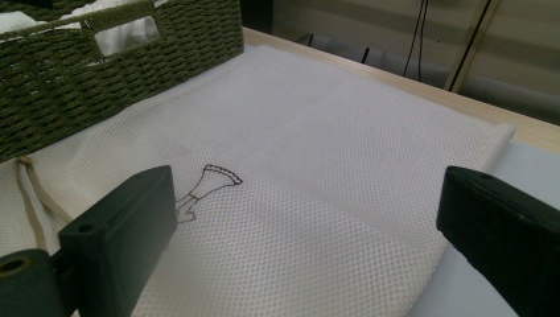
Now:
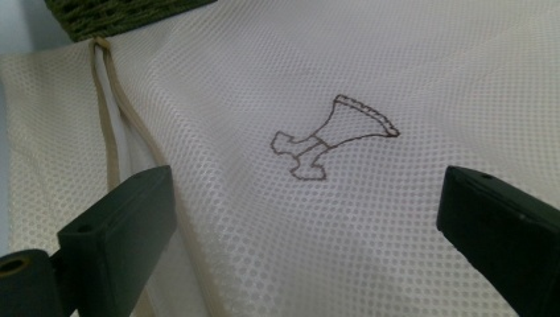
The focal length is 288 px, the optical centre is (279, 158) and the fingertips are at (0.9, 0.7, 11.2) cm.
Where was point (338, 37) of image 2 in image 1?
[207, 126]
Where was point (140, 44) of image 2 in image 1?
[57, 155]
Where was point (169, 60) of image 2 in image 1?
[81, 163]
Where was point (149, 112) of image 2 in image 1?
[68, 202]
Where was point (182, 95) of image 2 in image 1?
[93, 185]
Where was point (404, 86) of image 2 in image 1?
[248, 151]
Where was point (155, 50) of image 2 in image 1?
[70, 158]
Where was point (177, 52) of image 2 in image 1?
[88, 156]
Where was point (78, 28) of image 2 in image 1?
[2, 152]
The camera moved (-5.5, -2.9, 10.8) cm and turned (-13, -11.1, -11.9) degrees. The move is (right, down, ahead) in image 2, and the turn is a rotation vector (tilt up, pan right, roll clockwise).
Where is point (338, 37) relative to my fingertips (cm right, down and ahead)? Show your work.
Same point in image 1: (207, 126)
Lens distortion: small
Corrected for the turn = (207, 126) rotated by (13, 11.1, 11.9) degrees = (277, 50)
Shift in x = 277 - 338 = -61 px
Pixels from centre = 277 - 279 = -2 px
Depth = (focal length * move right - pixels from centre * move ahead) / shift = (288 * (-5.5) - (-2) * 10.8) / (-61) = (-1584 - (-21.6)) / (-61) = -1562.4 / (-61) = 25.6 cm
Right of the camera = (x - centre x) * depth / focal length = (338 - 279) * 25.6 / 288 = 5.2 cm
Down from the camera = (y - centre y) * depth / focal length = (37 - 158) * 25.6 / 288 = -10.8 cm
From the fingertips = (right, down, depth) - fingertips = (5.2, -10.8, 25.6) - (0.9, 0.7, 11.2) = (4.3, -11.5, 14.4) cm
Would the fingertips close on that exact spot? no
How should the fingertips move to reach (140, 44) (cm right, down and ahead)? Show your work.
Same point in image 1: (57, 155)
Lens distortion: small, but the shift is too small to rely on once the turn is undone
Depth by eye ~ 25.1 cm
Right of the camera = (x - centre x) * depth / focal length = (140 - 279) * 25.1 / 288 = -12.1 cm
Down from the camera = (y - centre y) * depth / focal length = (44 - 158) * 25.1 / 288 = -9.9 cm
From the fingertips = (right, down, depth) - fingertips = (-12.1, -9.9, 25.1) - (0.9, 0.7, 11.2) = (-13.0, -10.6, 13.9) cm
Would the fingertips close on that exact spot? no
